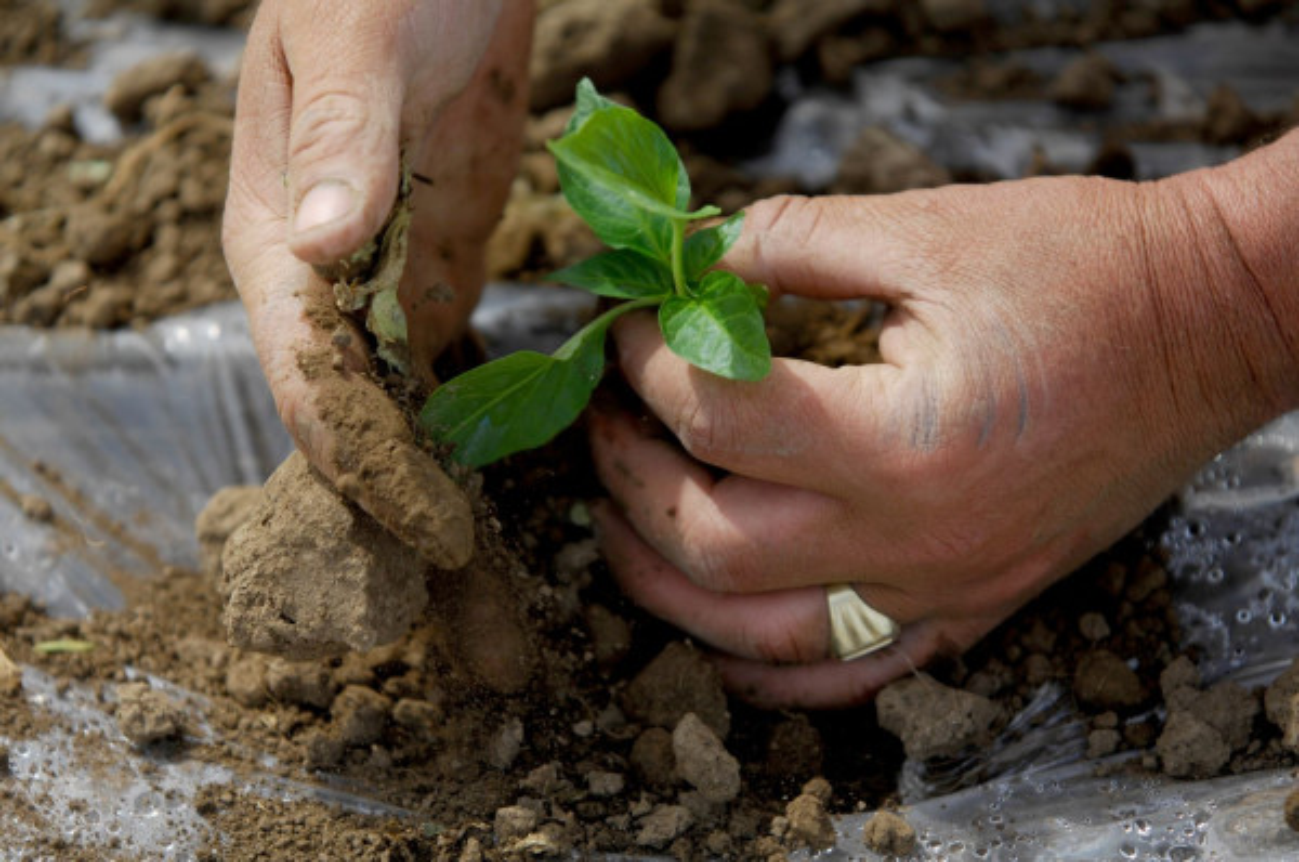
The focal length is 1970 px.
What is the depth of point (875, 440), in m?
0.494
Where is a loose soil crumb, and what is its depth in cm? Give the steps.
Position in the image: (317, 572)
Endpoints: (230, 538), (416, 616)
Apparent span = √((416 − 230)² + (616 − 538)²) = 202 px
Physical span ≈ 4.8 cm
Distance from the camera = focal length × physical span / apparent span = 1970 × 4.8 / 202 = 46.8 cm
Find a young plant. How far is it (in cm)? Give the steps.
Position in the image: (633, 271)
Endpoints: (490, 462), (689, 180)
Apparent span = √((689 − 490)² + (462 − 180)²) = 345 px
Physical span ≈ 8.5 cm
Distance from the camera = focal length × physical span / apparent span = 1970 × 8.5 / 345 = 48.5 cm
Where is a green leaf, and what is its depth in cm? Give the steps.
Position in the image: (520, 397)
Endpoints: (438, 440), (654, 302)
Apparent span = √((654 − 438)² + (440 − 302)²) = 256 px
Physical span ≈ 6.3 cm
Distance from the camera = focal length × physical span / apparent span = 1970 × 6.3 / 256 = 48.5 cm
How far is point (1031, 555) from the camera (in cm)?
52.3
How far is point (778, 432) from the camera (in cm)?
49.5
